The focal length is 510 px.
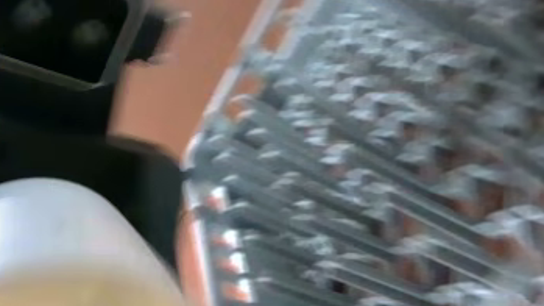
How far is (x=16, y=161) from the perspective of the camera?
177 mm

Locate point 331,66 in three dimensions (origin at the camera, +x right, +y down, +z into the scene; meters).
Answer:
(0.069, -0.099, 0.583)

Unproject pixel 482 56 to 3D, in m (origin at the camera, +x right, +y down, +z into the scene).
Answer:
(0.151, -0.069, 0.357)

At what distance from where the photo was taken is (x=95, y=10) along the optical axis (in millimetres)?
174

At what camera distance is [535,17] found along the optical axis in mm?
325

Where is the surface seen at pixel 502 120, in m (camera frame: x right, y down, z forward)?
(0.147, -0.020, 0.314)

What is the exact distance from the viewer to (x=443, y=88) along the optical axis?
0.381 meters

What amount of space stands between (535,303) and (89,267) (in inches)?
6.13

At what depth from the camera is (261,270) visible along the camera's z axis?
17.74 inches

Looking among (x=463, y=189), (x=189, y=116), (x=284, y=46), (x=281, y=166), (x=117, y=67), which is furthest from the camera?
(x=189, y=116)

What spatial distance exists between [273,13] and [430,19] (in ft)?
0.693

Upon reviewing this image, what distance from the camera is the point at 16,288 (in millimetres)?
95

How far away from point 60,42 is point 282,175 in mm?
380

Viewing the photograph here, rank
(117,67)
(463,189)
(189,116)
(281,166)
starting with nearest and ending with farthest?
1. (117,67)
2. (463,189)
3. (281,166)
4. (189,116)

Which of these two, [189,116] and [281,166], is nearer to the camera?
[281,166]

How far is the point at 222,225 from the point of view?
504mm

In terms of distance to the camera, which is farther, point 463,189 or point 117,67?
point 463,189

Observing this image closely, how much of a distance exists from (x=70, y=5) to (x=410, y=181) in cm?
26.8

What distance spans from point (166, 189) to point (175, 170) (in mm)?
10

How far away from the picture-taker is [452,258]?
307mm

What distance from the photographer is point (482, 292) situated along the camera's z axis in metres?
0.277

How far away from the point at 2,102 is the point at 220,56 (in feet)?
2.081

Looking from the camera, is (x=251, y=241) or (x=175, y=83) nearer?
(x=251, y=241)
